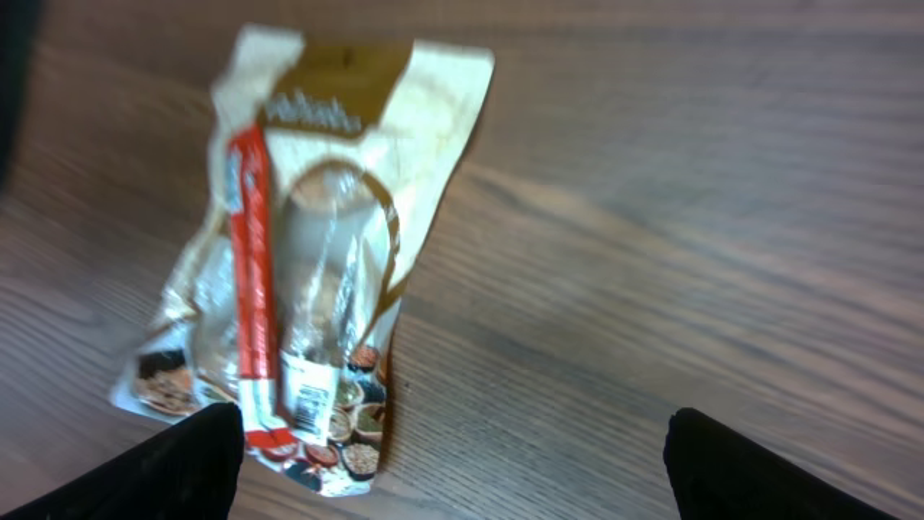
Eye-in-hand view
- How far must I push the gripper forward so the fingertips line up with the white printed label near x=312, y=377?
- About 10.3 cm
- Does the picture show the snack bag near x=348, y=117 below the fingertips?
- No
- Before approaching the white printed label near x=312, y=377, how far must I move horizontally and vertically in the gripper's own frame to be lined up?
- Left: 6.9 cm, down: 7.1 cm
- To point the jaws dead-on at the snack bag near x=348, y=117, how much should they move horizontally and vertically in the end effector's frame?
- Left: 5.3 cm, up: 3.9 cm
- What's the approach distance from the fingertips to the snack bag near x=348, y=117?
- About 15.9 cm
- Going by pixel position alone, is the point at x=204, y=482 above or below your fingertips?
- Below
